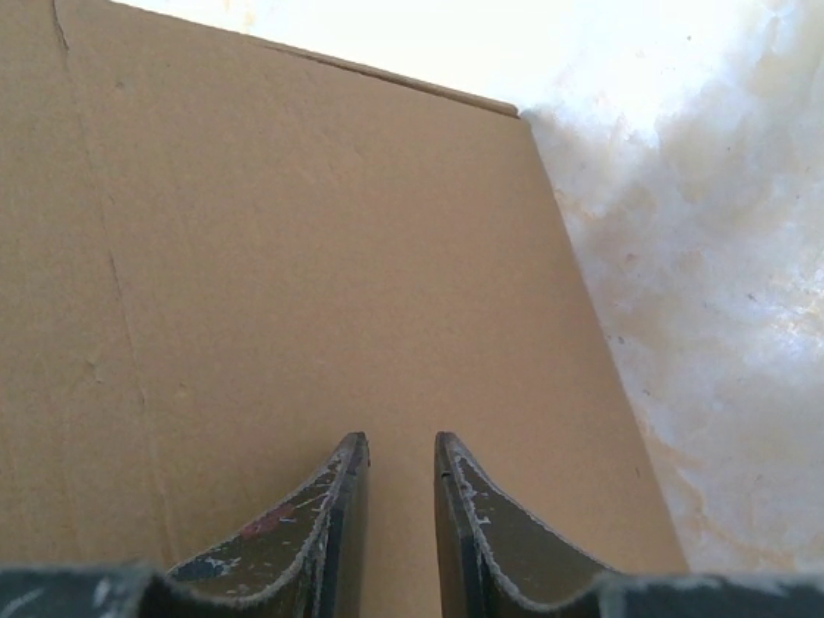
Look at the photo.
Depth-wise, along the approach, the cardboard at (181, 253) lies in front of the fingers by 0.033 m.
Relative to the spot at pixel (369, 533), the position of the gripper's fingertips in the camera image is higher.
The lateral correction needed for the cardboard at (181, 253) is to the left.
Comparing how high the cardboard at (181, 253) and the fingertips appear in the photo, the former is higher.
